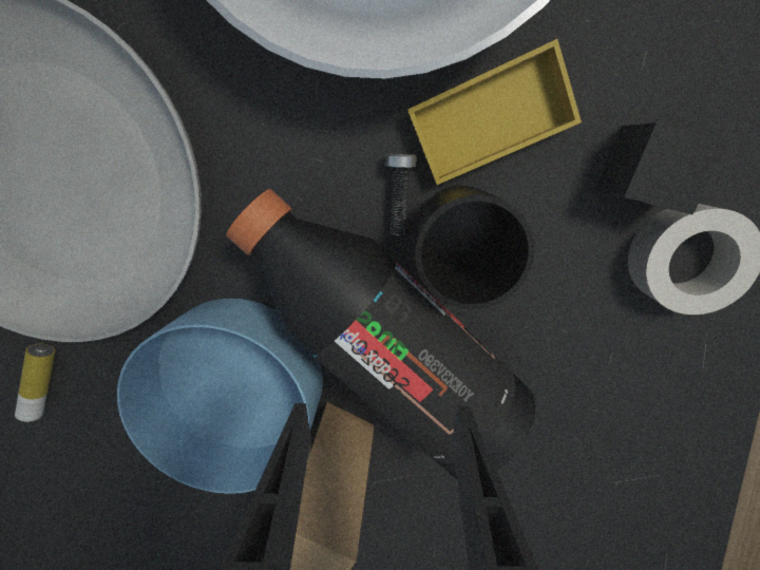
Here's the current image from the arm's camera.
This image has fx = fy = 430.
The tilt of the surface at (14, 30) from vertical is 69 deg.
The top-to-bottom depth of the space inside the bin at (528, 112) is 12mm.
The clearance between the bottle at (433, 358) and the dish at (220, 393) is 12mm.
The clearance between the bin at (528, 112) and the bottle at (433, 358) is 40mm.
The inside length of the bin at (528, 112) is 65mm.
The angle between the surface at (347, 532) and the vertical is 0 deg.
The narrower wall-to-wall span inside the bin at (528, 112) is 32mm.
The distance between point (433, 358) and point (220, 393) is 145mm.
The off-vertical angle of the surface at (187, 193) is 62 deg.
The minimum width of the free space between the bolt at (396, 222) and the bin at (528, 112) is 4mm.
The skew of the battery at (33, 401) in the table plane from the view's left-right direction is 67 deg.
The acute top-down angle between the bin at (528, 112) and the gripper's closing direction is 24 deg.
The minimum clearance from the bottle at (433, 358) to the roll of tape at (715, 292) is 76mm.
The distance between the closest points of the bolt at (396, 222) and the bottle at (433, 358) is 11mm.
